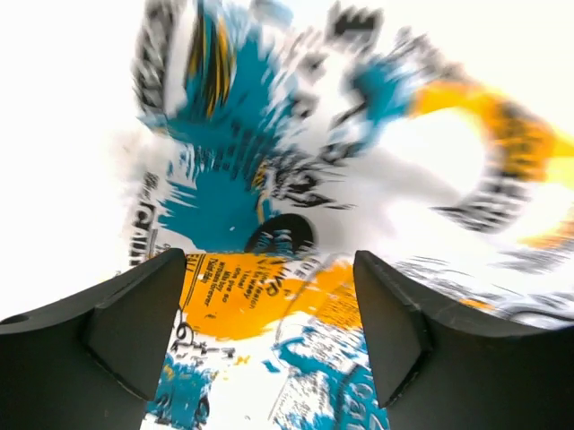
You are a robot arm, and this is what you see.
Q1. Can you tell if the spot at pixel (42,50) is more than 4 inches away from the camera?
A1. Yes

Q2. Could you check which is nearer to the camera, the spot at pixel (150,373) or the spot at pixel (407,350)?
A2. The spot at pixel (407,350)

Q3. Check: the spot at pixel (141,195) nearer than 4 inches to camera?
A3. No

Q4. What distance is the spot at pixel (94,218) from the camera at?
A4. 7.8 inches

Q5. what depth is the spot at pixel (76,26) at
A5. 5.7 inches

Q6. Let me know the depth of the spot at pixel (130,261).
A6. 8.4 inches

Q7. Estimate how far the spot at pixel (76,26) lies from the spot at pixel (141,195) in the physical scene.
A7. 3.2 inches

